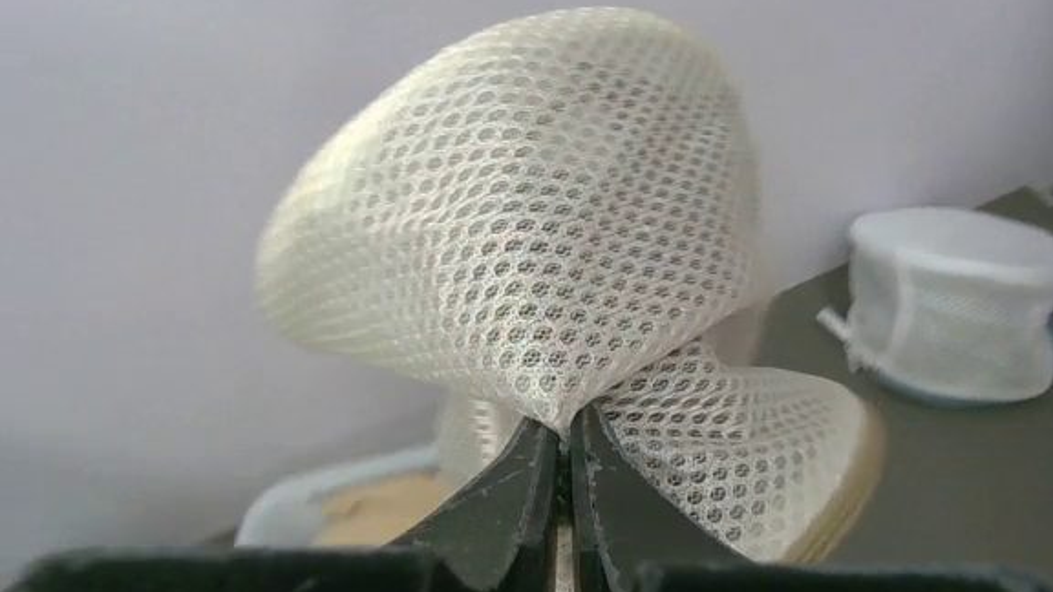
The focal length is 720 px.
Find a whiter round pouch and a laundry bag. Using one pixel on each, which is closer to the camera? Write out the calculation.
Whiter round pouch: pixel (955, 302), depth ≈ 53.4 cm
Laundry bag: pixel (531, 220), depth ≈ 13.8 cm
Comparison: 13.8 < 53.4
Closer: laundry bag
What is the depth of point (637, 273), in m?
0.141
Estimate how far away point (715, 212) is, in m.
0.156
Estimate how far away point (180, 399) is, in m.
0.602
